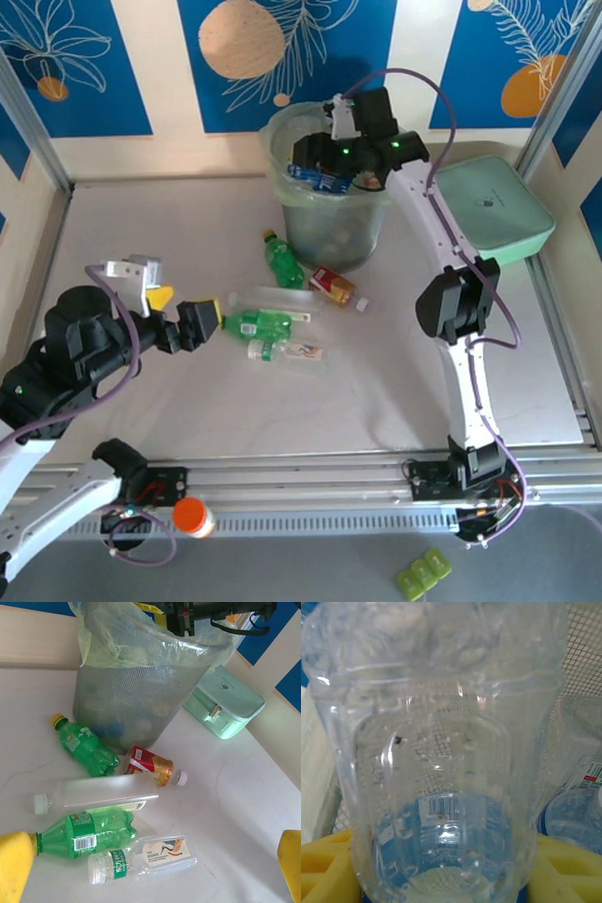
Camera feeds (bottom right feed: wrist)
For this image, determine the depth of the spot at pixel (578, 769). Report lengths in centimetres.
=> 14.8 centimeters
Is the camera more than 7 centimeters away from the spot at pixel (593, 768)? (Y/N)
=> Y
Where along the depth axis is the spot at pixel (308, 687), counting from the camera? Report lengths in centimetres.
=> 60.5 centimeters
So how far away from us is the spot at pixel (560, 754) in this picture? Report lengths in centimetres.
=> 15.9 centimeters
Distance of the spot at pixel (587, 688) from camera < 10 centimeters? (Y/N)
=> N
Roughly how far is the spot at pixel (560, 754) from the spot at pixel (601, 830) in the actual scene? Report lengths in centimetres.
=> 6.2 centimeters
